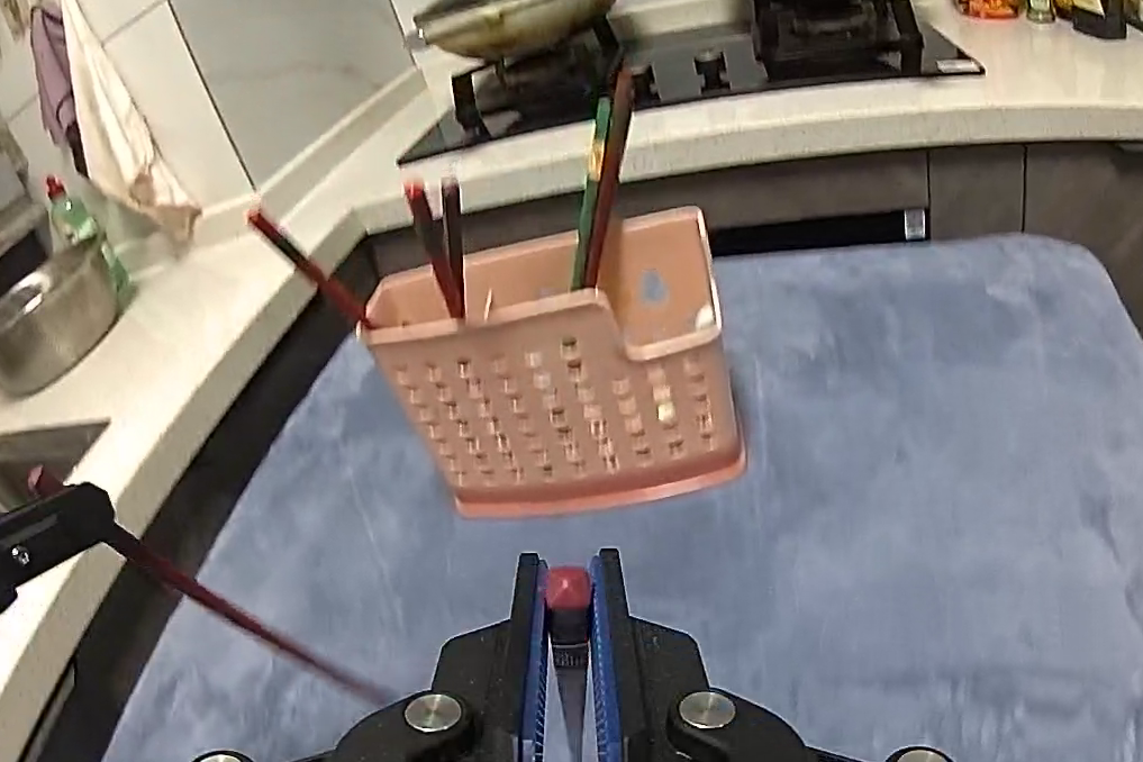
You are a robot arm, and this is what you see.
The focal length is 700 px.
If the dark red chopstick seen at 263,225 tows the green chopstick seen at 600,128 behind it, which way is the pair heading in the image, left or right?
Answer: Left.
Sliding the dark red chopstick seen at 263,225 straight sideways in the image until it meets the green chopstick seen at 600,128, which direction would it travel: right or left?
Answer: Right.
